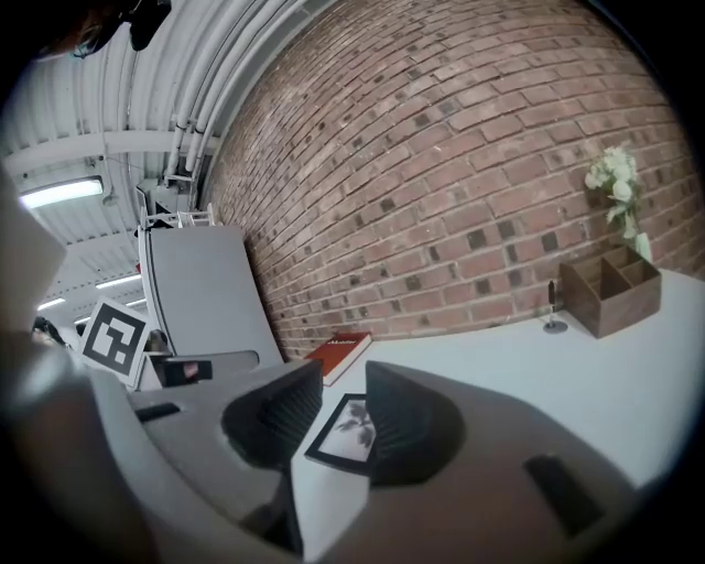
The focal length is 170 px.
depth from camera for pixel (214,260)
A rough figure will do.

about 70 cm

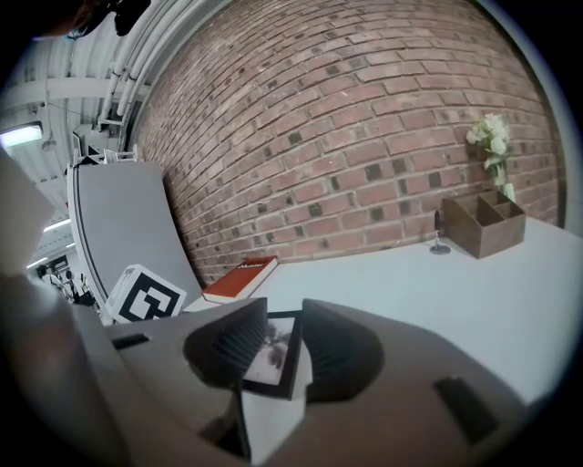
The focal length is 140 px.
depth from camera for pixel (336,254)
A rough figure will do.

about 43 cm

